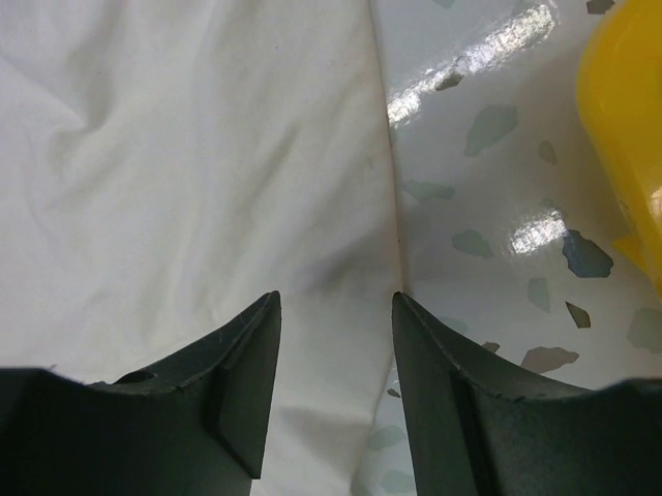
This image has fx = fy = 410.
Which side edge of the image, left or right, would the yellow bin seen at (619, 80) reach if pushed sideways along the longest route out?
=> Left.
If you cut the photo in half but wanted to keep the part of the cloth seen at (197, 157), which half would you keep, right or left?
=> Left.
